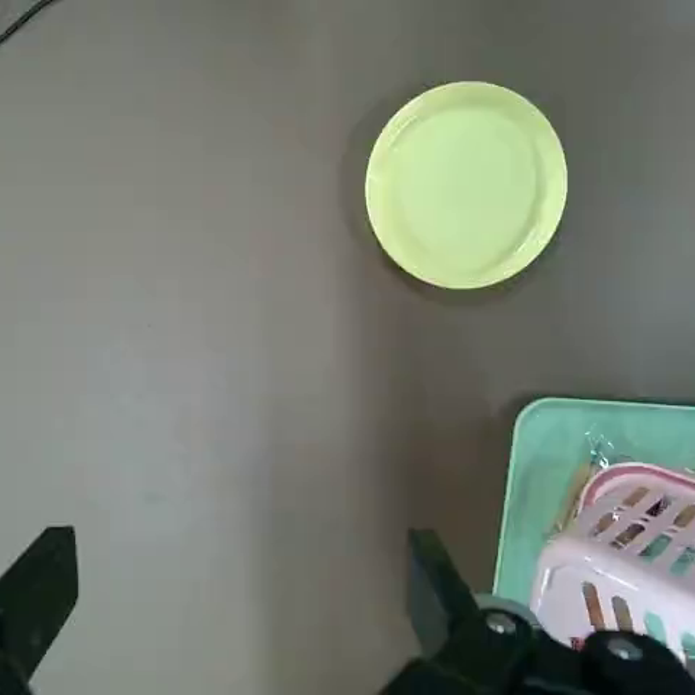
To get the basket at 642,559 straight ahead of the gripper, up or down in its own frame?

Down

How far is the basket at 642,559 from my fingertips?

Roughly 10.9in

